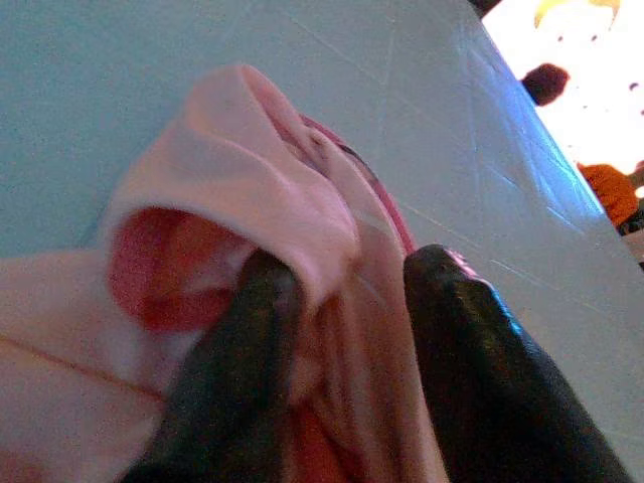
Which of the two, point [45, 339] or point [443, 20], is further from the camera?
Depth comparison of point [45, 339] and point [443, 20]: the farther is point [443, 20].

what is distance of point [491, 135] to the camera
Point [491, 135] appears at a camera distance of 15.4 inches.

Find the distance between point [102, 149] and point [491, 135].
The real-world distance between point [102, 149] and point [491, 135] is approximately 14.1 inches.

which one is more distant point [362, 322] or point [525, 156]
Depth comparison of point [362, 322] and point [525, 156]: the farther is point [525, 156].

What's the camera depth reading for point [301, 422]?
From the lens, point [301, 422] is about 3.4 inches away.

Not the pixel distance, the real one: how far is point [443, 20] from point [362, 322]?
Straight-line distance, point [443, 20] to point [362, 322]: 18.8 inches.

